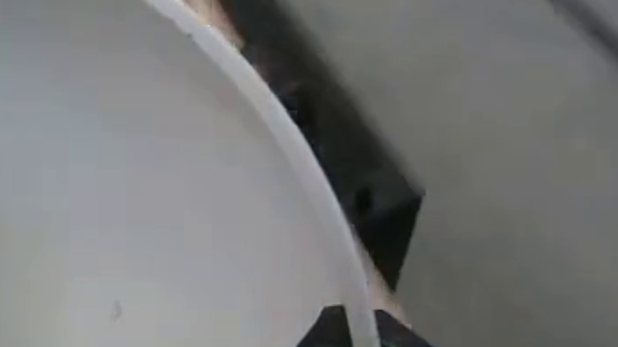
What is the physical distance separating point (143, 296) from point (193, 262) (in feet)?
0.06

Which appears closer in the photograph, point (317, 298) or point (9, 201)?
point (317, 298)

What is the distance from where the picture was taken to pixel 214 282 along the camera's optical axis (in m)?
0.12

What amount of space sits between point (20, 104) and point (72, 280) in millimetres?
42

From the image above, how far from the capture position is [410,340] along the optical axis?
0.09 metres

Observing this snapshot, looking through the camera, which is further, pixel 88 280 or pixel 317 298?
pixel 88 280

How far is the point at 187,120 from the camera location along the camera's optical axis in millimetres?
115

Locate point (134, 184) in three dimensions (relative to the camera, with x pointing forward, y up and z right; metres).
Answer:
(0.126, -0.003, -0.038)

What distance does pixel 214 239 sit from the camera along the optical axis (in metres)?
0.12

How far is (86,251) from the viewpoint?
0.435ft

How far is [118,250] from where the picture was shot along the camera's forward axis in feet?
0.43

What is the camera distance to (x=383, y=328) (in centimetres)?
9.1

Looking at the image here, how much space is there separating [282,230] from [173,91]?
1.35 inches

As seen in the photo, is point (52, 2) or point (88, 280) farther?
point (88, 280)

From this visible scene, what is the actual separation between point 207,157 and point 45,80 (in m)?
0.04

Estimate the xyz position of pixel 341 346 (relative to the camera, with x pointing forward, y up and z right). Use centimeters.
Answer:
(8.3, -2.6, 0.5)

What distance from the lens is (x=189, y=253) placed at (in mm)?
125

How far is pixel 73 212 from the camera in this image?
0.13m

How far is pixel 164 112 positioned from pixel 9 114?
37 millimetres

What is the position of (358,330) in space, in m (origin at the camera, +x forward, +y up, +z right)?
(0.087, -0.024, 0.008)
